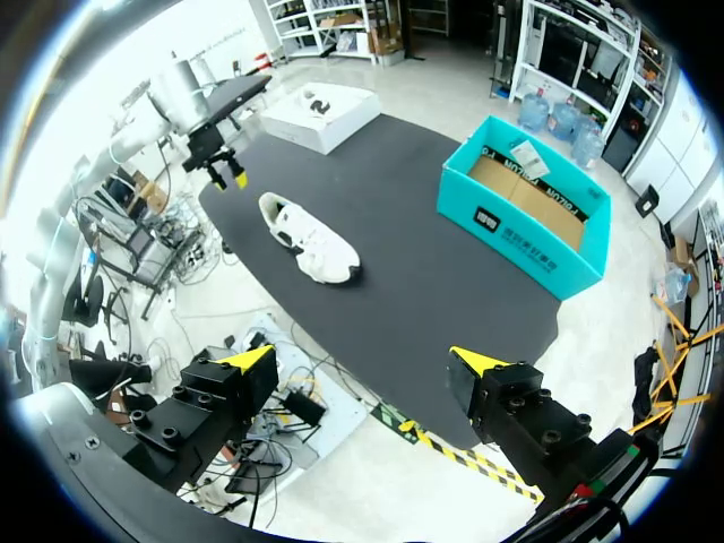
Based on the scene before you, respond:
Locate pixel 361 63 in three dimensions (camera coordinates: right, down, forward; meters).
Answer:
(-0.040, -3.151, 2.733)

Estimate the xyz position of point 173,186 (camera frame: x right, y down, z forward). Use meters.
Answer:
(-2.397, -1.016, 2.183)

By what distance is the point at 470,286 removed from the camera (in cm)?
48.2

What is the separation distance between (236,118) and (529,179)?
11.725ft

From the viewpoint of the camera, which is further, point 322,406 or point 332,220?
point 322,406

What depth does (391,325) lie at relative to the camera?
479 mm

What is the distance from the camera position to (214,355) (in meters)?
0.955

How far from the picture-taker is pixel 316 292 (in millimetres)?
532

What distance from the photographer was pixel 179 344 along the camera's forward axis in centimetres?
135.9

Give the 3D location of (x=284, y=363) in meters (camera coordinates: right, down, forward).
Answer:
(-0.404, 0.493, 1.103)

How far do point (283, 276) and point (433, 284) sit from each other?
1.152ft

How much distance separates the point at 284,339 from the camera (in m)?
1.160

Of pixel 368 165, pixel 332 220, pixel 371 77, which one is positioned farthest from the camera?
pixel 371 77

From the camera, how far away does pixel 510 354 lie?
411 millimetres

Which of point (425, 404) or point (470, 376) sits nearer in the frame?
point (470, 376)

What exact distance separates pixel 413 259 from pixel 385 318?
5.72 inches

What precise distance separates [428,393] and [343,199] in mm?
509

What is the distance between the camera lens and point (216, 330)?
1.362 metres

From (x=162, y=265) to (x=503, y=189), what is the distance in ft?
7.657

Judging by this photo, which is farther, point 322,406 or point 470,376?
point 322,406

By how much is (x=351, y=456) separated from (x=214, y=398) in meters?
1.310

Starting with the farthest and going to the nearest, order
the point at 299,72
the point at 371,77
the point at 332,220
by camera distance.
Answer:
the point at 299,72 > the point at 371,77 > the point at 332,220

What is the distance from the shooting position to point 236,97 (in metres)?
1.202
